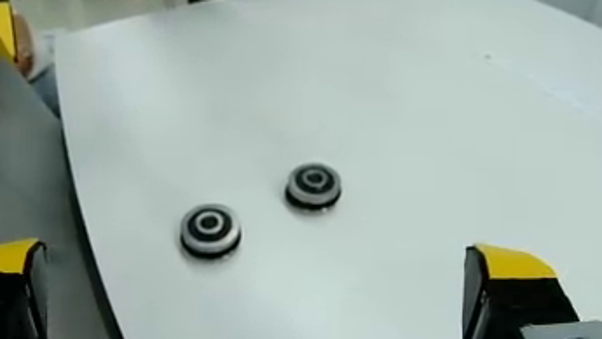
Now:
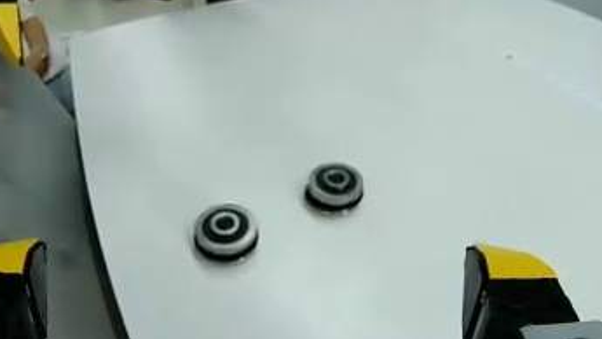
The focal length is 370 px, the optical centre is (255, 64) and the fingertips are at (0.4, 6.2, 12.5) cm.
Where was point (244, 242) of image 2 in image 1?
[228, 240]
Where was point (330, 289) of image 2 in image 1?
[311, 285]
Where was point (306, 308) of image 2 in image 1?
[288, 303]
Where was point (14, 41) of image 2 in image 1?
[8, 40]
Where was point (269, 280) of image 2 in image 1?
[253, 278]
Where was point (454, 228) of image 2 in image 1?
[439, 227]
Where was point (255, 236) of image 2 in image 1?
[238, 235]
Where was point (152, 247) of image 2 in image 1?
[140, 245]
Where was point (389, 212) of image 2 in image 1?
[369, 209]
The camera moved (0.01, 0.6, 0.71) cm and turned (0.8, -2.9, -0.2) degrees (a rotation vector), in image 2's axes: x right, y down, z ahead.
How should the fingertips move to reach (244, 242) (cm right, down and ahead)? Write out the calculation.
Match in image 1: (228, 240)
Lens distortion: too large to triangulate
Estimated depth ≈ 21.4 cm
Right of the camera ≈ -0.7 cm
Down from the camera ≈ 11.1 cm
From the fingertips = (right, down, depth) − fingertips = (-0.7, 11.1, 21.4) − (0.4, 6.2, 12.5) = (-1.1, 4.9, 8.9) cm
Between the fingers? no
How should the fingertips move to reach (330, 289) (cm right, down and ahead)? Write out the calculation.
Match in image 1: (311, 285)
Lens distortion: too large to triangulate
Estimated depth ≈ 19.5 cm
Right of the camera ≈ 4.6 cm
Down from the camera ≈ 13.8 cm
From the fingertips = (right, down, depth) − fingertips = (4.6, 13.8, 19.5) − (0.4, 6.2, 12.5) = (4.2, 7.6, 7.0) cm
Between the fingers? no
